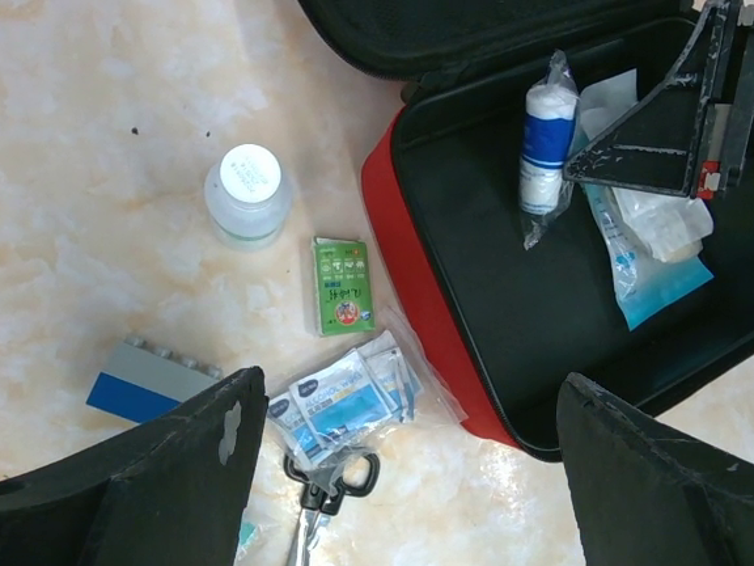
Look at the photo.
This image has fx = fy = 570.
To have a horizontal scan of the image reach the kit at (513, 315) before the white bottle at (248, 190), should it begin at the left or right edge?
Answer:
right
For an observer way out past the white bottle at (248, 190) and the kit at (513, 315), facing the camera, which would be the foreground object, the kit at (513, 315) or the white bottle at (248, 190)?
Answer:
the kit
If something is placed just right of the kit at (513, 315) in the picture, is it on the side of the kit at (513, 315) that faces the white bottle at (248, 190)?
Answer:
no
